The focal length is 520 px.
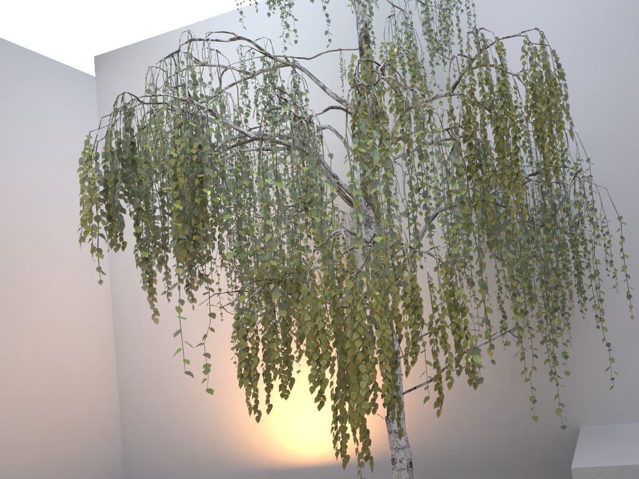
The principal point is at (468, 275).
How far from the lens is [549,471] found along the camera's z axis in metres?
2.92

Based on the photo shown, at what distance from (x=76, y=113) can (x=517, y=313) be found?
354cm

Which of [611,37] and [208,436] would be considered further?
[208,436]

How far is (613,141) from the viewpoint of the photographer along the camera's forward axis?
2.88 m

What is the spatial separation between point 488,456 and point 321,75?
2.62 meters

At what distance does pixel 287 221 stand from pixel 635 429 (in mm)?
2066

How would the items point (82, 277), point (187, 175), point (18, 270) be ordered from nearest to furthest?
point (187, 175)
point (18, 270)
point (82, 277)

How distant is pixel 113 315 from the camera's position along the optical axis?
3783 mm

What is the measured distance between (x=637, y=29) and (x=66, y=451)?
14.0 ft

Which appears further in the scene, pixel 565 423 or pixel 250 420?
pixel 250 420

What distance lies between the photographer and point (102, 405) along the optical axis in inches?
143

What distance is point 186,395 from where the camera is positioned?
3590 millimetres

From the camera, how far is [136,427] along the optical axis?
3.70 metres

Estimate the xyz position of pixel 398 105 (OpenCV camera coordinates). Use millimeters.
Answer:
(-266, -626, 1939)

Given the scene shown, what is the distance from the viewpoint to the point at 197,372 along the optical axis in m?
3.57

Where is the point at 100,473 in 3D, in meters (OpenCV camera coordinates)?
(-2.46, 1.34, 3.55)

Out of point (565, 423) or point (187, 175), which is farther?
point (565, 423)

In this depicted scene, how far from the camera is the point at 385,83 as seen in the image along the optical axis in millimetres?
3266

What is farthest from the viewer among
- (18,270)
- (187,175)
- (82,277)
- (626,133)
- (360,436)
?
(82,277)

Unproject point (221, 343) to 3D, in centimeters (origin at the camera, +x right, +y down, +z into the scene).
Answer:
(-165, 46, 353)

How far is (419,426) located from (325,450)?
655mm

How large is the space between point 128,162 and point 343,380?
1.13m

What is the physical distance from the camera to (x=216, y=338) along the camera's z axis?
354 centimetres
